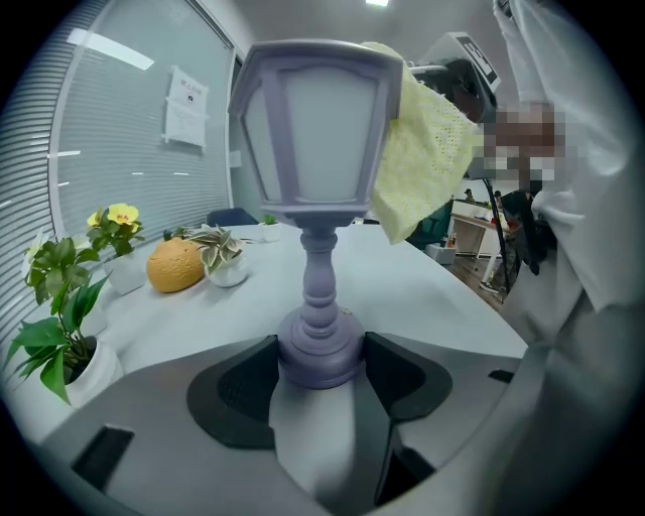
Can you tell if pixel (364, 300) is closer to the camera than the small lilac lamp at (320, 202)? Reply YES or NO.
NO
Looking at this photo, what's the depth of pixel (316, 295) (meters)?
0.099 meters
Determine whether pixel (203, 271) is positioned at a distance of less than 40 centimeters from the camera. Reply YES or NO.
YES
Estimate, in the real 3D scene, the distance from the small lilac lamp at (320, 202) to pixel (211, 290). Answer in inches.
8.6 inches
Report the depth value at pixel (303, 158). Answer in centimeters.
4.0 centimeters
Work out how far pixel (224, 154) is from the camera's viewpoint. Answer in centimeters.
92.6 centimeters
